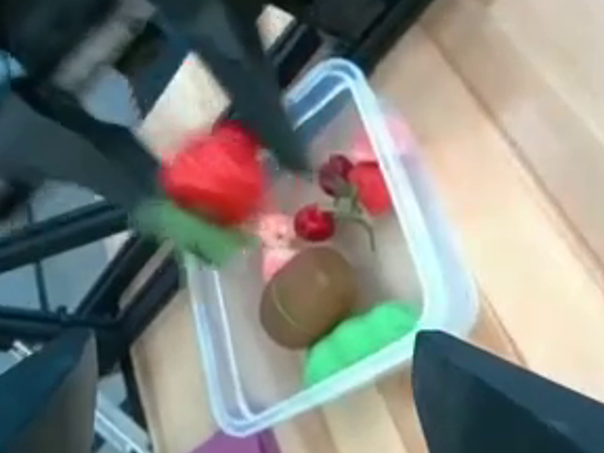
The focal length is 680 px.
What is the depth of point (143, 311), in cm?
59.5
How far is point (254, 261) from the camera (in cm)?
49.7
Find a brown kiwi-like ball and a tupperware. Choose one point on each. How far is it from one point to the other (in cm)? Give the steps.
Brown kiwi-like ball: pixel (307, 296), depth ≈ 39.7 cm
Tupperware: pixel (447, 296), depth ≈ 29.7 cm
Difference in the image plane ≈ 4.8 cm
Depth difference = 39.7 - 29.7 = 10.0 cm
Distance = sqrt(difference in the image plane^2 + depth difference^2) = sqrt(4.8^2 + 10.0^2) = 11.1 cm
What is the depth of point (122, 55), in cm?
22.5
